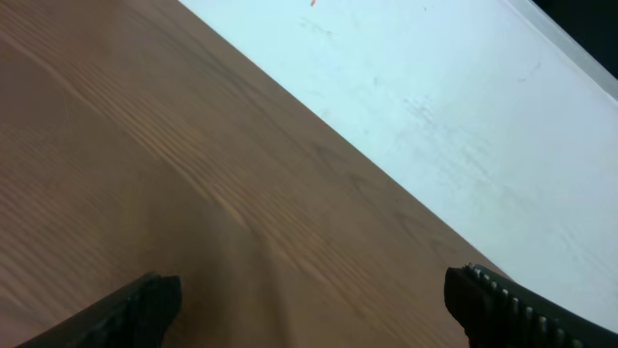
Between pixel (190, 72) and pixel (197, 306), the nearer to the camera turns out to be pixel (197, 306).
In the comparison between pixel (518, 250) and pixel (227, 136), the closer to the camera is pixel (227, 136).
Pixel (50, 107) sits 32.8 cm from the camera.
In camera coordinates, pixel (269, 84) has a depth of 62.7 cm.
